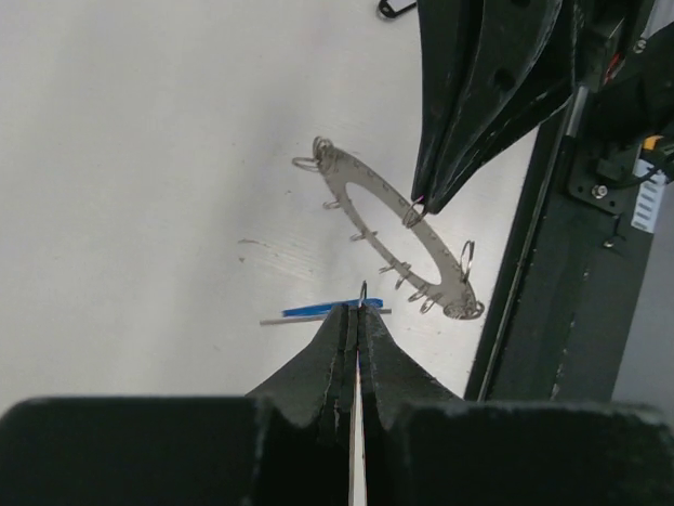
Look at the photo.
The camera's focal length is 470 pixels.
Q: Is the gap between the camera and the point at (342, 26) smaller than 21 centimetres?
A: No.
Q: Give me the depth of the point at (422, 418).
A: 3.2 centimetres.
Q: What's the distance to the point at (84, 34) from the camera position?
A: 40.5 centimetres.
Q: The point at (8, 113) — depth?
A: 39.3 centimetres.
